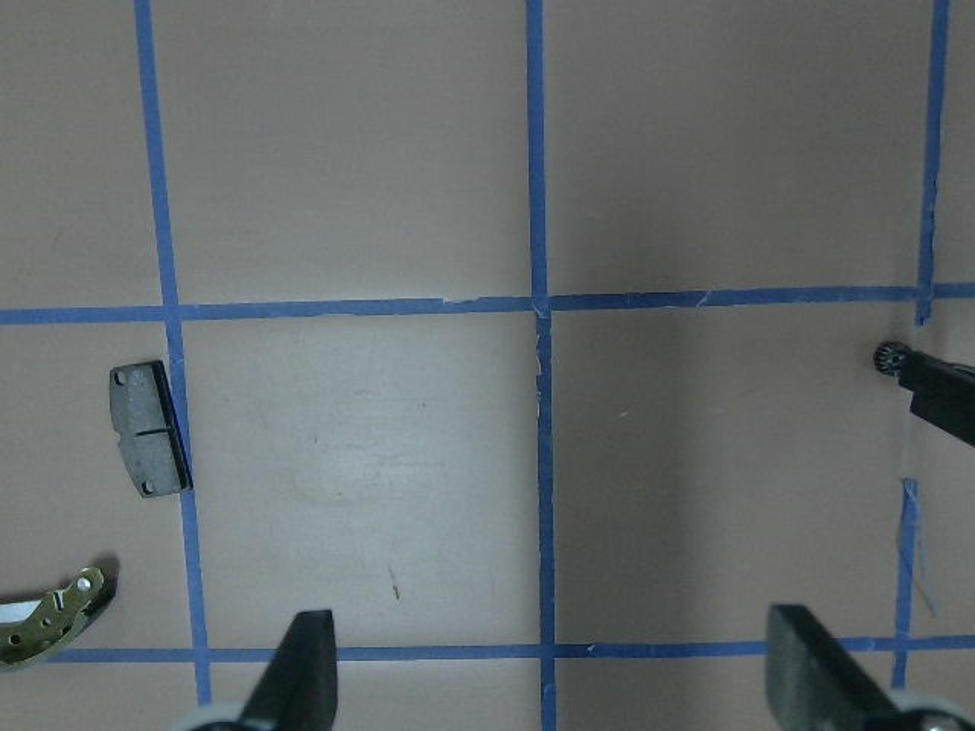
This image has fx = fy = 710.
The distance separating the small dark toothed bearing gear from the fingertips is 379 millimeters.
